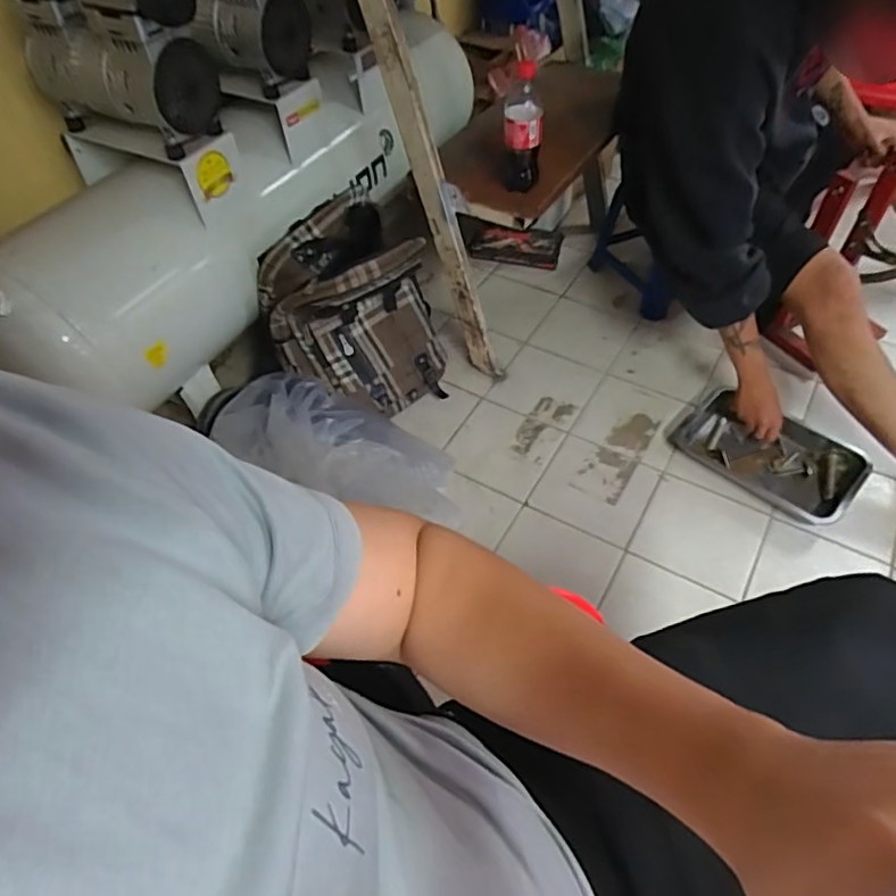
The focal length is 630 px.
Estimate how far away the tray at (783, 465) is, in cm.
120.2
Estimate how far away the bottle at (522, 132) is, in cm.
102.9
